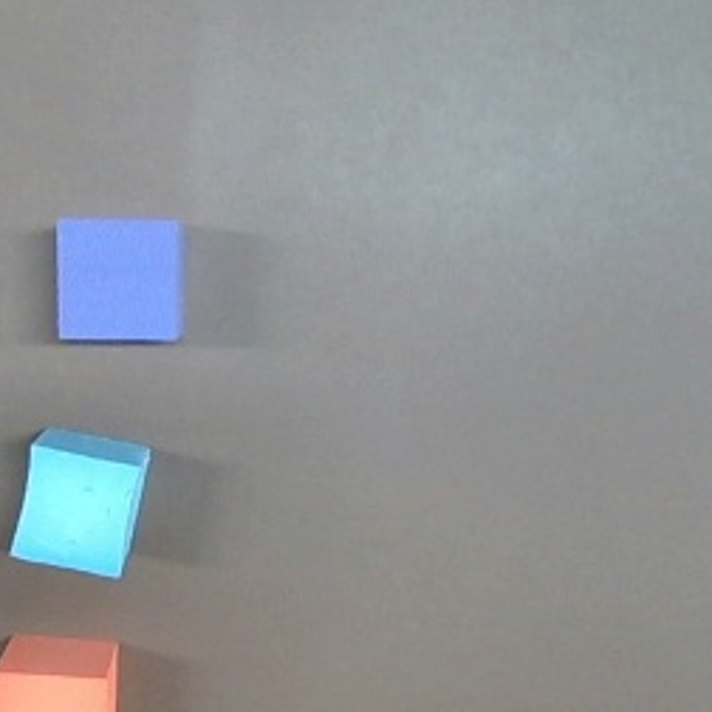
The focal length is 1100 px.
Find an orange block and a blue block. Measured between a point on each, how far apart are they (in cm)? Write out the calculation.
Orange block: pixel (52, 682), depth ≈ 58.5 cm
Blue block: pixel (83, 495), depth ≈ 56.4 cm
Difference across the image ≈ 10.3 cm
Depth difference = 58.5 - 56.4 = 2.1 cm
Straight-line distance = sqrt(difference across the image^2 + depth difference^2) = sqrt(10.3^2 + 2.1^2) = 10.5 cm
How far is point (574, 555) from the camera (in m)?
0.623
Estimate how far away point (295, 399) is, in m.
0.612
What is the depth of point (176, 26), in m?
0.578
